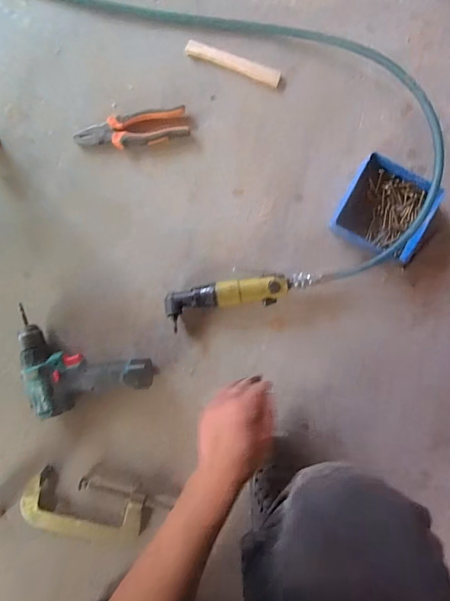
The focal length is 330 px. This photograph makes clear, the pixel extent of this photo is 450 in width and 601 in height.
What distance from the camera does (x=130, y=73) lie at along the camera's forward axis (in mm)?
539

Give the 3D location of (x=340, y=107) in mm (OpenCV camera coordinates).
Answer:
(194, -325, 538)

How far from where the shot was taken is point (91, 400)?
0.56m

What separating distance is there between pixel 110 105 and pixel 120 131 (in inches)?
2.08

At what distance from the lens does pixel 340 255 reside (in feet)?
1.83

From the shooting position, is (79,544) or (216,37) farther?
(79,544)

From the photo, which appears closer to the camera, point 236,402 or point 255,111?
point 236,402

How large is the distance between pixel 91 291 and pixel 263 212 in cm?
32.5

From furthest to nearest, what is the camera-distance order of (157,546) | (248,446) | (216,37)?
(216,37)
(248,446)
(157,546)

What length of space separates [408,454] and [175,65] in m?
0.76

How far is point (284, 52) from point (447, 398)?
0.65 meters

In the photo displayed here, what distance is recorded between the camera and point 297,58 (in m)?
0.53

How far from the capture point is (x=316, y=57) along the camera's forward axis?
526 mm

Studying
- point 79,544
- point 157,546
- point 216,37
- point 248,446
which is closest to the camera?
point 157,546

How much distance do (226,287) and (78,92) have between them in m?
0.41

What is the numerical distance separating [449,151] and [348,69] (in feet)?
0.72

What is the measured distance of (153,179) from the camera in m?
0.56

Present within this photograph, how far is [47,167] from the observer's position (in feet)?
1.81

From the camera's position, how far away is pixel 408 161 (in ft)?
1.78

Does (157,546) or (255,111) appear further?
(255,111)

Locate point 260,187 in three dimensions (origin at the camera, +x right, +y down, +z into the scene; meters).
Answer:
(0.061, -0.194, 0.556)

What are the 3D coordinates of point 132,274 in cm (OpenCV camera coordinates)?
(-16.1, -4.7, 58.1)

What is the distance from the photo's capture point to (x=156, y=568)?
0.35 meters
